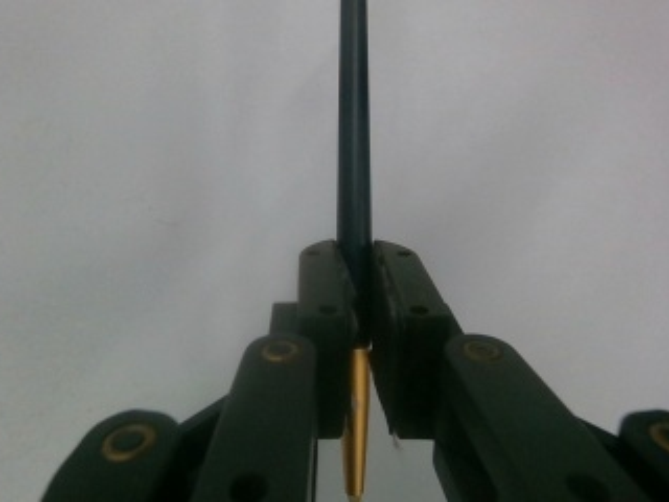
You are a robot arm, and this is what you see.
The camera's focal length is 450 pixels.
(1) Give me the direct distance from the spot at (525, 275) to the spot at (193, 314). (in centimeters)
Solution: 12.4
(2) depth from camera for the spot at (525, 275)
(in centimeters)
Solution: 17.7
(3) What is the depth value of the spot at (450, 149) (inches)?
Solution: 6.8
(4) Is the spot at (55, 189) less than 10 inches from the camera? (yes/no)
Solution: Yes
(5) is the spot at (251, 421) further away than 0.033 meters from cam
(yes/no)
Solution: Yes
